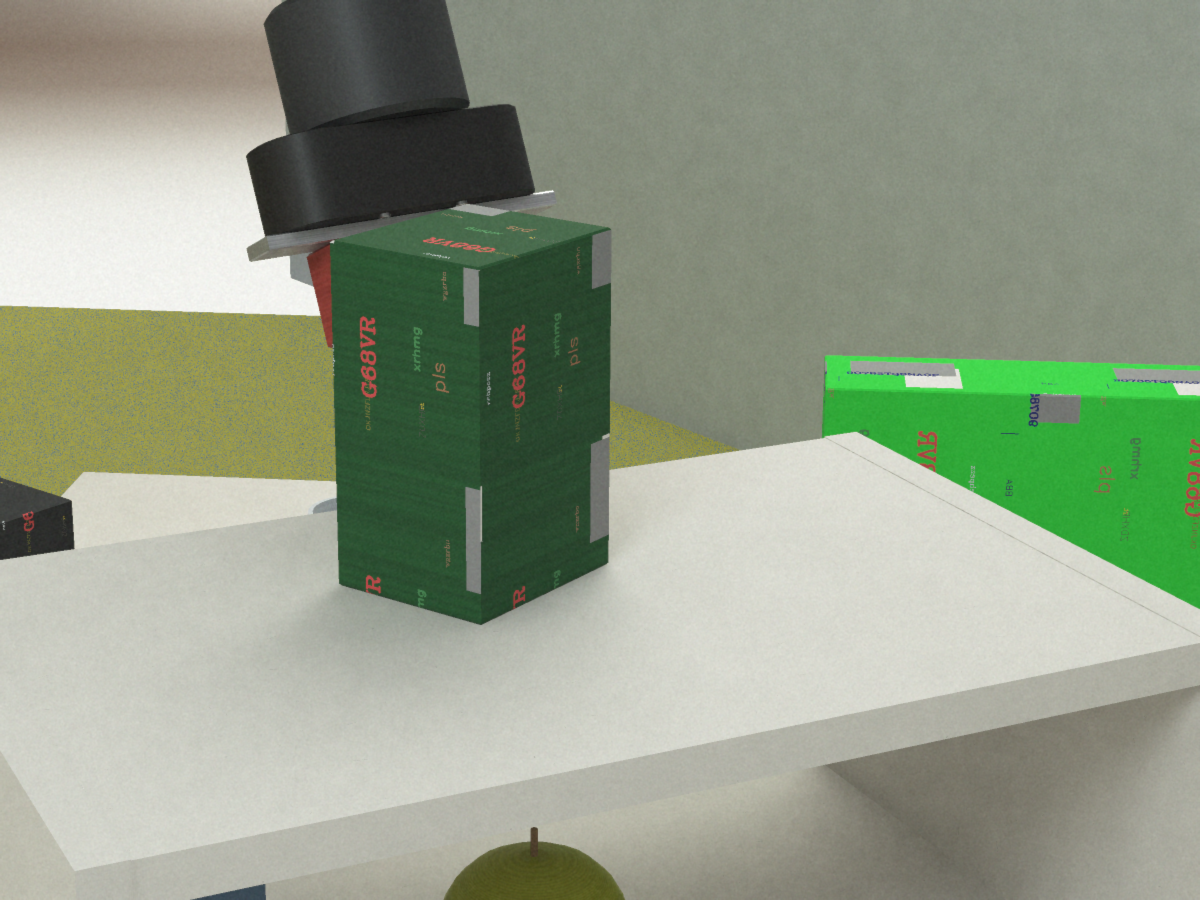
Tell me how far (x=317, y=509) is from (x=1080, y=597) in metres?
0.855

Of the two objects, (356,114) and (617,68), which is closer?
(356,114)

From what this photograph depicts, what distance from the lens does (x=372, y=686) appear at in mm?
794

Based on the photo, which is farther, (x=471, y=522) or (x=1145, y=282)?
(x=1145, y=282)

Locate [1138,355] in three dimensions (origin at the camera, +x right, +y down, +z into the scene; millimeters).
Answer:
(904, -159, 4178)

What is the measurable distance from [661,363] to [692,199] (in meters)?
0.378

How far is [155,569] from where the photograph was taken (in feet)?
2.927

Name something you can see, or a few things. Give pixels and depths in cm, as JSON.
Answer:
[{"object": "box", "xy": [471, 408], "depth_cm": 82.1}]

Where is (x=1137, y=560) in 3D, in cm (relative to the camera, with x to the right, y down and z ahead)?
(25.0, 5.1, 115.9)

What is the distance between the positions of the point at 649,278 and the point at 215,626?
4393mm

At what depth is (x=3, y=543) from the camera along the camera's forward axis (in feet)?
4.098

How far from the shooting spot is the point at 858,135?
462.3cm

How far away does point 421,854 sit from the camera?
100.0 centimetres

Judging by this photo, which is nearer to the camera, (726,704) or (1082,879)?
(726,704)

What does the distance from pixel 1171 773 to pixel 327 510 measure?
88.7 cm

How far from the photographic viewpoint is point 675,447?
5084 millimetres

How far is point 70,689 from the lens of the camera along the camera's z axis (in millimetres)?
790

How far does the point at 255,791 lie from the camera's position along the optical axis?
2.364 ft
